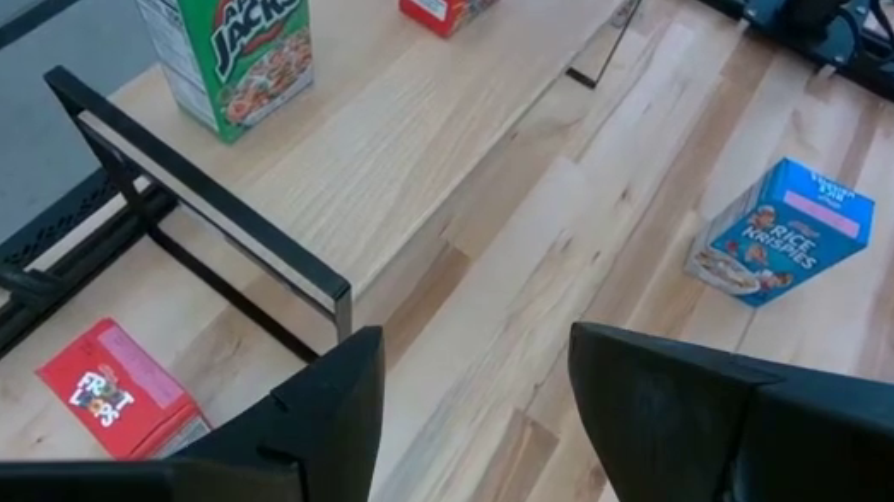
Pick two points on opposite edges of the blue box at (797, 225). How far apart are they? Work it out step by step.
Physical size ≈ 12.3 cm
Edge pixels: (723, 290), (842, 187)
Size in the image = √((842 - 723)² + (290 - 187)²) = 157 px
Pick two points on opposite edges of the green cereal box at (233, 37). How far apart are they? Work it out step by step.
Physical size ≈ 7.9 cm
Edge pixels: (155, 43), (308, 32)
Size in the image = √((308 - 155)² + (43 - 32)²) = 153 px
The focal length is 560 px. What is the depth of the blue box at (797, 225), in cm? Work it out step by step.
Depth = focal length × physical size / size in the image = 560 × 12.3 / 157 = 43.9 cm
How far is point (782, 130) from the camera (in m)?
0.603
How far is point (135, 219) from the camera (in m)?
0.436
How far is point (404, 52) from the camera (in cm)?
37.1
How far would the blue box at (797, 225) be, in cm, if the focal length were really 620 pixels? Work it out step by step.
Depth = focal length × physical size / size in the image = 620 × 12.3 / 157 = 48.6 cm
